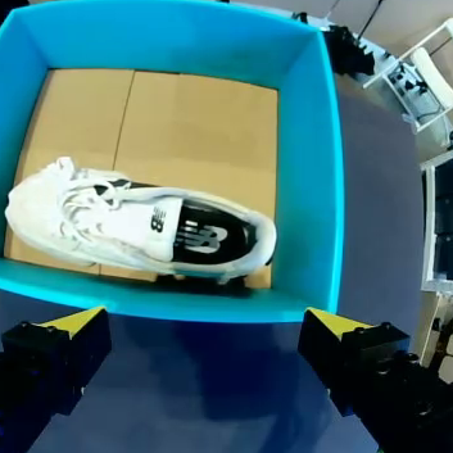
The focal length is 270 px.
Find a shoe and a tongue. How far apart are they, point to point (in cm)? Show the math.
Shoe: at (84, 216), depth ≈ 22.5 cm
Tongue: at (141, 225), depth ≈ 21.7 cm
Gap across the image ≈ 5.7 cm
Depth gap = 22.5 - 21.7 = 0.8 cm
Straight-line distance = √(gap across the image² + depth gap²) = √(5.7² + 0.8²) = 5.8 cm
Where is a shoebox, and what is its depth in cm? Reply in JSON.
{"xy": [190, 135], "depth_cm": 33.8}
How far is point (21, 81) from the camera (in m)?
0.263
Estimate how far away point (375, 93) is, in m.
1.391
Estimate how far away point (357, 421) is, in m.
0.313
